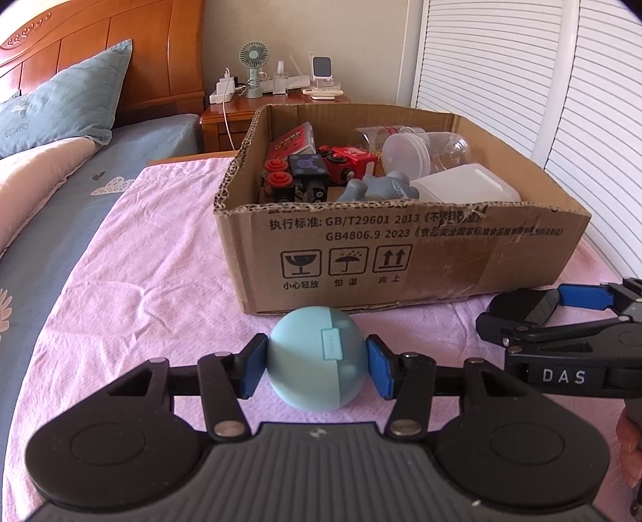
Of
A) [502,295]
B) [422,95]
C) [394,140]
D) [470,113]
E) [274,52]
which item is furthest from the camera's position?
[422,95]

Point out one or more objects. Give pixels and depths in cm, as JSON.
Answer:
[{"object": "pink blanket", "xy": [133, 281], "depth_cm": 19.7}, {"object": "cardboard box", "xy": [401, 257], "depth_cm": 15.6}]

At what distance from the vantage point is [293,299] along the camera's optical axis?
171mm

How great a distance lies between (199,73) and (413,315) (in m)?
1.02

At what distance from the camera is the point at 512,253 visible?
0.537 feet

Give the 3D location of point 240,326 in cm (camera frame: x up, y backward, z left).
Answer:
(-3.4, -17.5, 4.7)

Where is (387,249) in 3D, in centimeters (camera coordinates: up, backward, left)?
(1.0, -15.1, -3.6)

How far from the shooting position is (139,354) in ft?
0.51

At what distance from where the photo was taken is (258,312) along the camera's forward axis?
177 mm

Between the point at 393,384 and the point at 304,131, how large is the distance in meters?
0.27

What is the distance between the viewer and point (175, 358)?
6.14 inches

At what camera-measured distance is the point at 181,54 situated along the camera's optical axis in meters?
0.72

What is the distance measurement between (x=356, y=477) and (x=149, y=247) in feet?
0.79

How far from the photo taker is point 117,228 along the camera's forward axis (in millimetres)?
243

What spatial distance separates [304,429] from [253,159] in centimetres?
21.2

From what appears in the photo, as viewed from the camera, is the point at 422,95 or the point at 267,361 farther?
the point at 422,95

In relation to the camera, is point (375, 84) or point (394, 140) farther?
point (375, 84)

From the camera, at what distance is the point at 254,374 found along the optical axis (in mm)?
113
